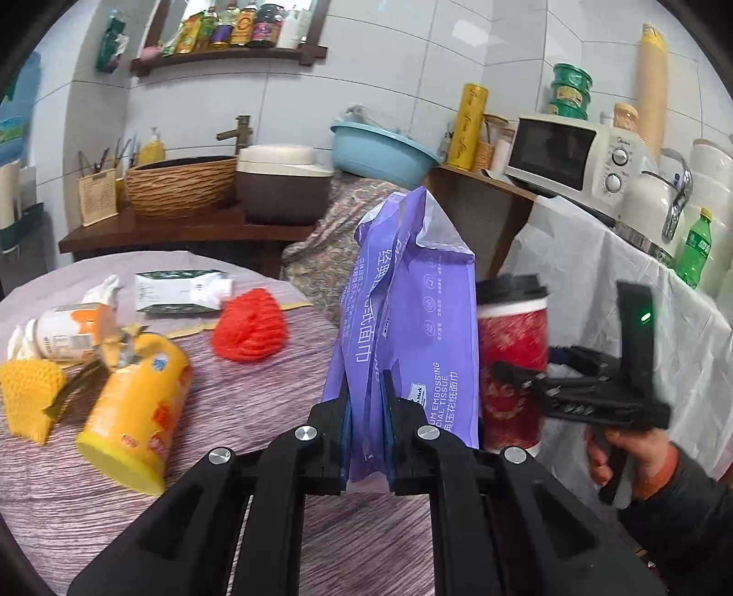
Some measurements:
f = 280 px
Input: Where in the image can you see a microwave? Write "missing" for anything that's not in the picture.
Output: 568,156
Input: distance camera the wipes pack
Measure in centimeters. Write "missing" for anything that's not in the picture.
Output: 27.1
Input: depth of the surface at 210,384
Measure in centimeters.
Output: 22.8
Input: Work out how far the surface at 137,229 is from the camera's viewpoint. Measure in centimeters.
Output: 50.6
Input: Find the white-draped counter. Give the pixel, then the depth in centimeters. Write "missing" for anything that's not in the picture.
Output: 596,284, 42.8 centimeters
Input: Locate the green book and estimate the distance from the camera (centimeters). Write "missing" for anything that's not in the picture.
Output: missing
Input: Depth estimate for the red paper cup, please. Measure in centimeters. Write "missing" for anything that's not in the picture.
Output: 20.6
